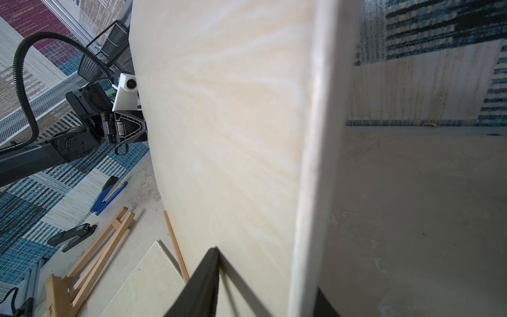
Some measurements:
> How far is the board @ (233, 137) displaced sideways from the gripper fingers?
left by 0.6 cm
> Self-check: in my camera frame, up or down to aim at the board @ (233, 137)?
up
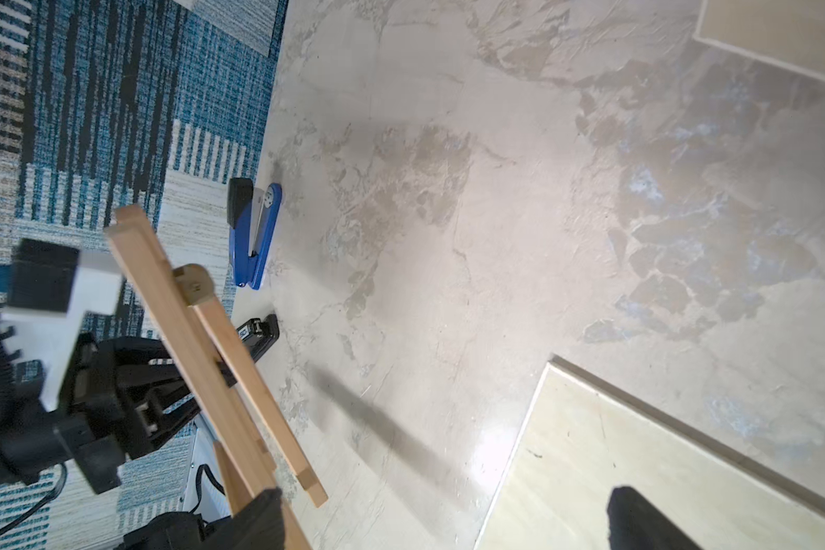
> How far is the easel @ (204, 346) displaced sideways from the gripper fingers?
left by 14.0 cm
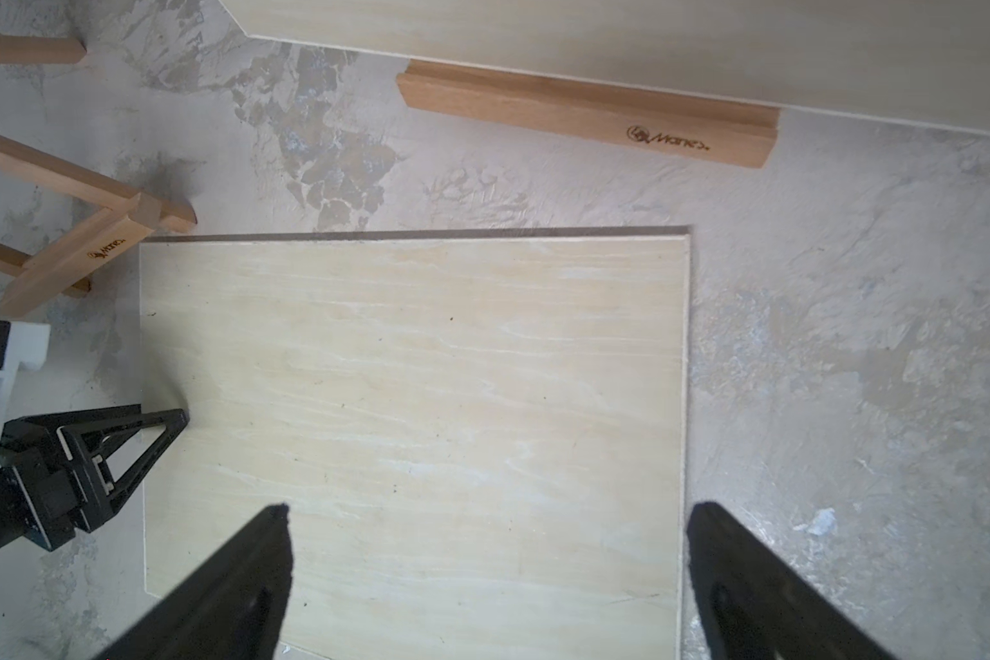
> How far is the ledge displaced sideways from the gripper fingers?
right by 4.6 cm
